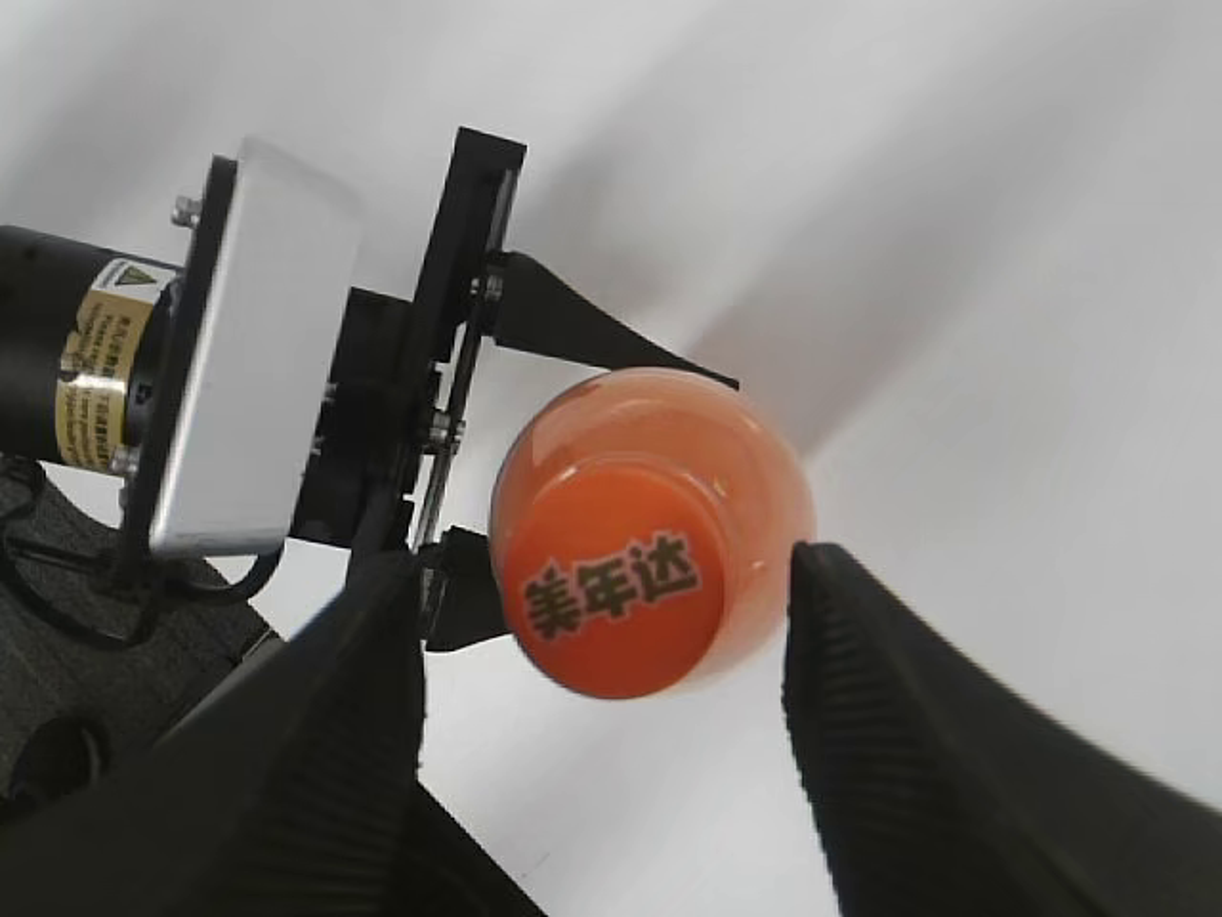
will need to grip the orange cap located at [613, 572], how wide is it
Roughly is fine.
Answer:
29 millimetres wide.
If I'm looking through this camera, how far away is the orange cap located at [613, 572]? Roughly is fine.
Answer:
I'd say 116 millimetres.
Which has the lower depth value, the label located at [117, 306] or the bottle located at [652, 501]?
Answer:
Pretty sure it's the bottle.
